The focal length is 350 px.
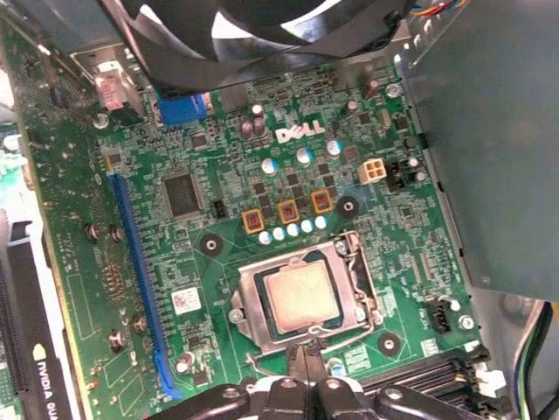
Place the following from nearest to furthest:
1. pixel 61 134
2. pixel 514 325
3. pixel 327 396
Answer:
pixel 327 396 < pixel 61 134 < pixel 514 325

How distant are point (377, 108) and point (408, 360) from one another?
0.138m

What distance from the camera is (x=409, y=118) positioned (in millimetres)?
194

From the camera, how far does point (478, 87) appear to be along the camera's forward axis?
0.152 metres

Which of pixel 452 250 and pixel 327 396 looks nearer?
pixel 327 396

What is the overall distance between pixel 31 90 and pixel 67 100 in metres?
0.024

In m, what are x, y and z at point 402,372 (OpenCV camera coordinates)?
(0.064, 0.081, 0.177)

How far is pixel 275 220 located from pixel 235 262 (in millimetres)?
30

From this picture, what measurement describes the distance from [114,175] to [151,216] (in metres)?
0.027

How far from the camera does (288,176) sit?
0.608 feet

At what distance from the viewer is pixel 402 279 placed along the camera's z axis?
0.185 meters

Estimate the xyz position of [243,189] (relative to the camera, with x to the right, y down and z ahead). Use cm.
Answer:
(-1.9, -1.3, 18.4)

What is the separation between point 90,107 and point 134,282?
0.087 meters

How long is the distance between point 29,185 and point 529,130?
0.178 metres

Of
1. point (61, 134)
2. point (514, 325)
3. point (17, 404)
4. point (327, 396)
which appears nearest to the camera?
point (327, 396)

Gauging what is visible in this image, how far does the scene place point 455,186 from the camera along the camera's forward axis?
0.189 meters

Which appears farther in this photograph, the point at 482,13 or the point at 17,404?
the point at 17,404

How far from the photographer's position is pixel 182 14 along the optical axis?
10.6 centimetres

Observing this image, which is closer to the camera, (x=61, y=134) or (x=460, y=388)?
(x=61, y=134)

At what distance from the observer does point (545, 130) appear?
125 millimetres

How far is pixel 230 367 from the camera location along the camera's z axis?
6.91 inches

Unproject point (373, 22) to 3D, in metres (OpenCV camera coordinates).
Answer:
(0.035, -0.071, 0.126)

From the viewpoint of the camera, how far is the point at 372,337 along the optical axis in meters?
0.181
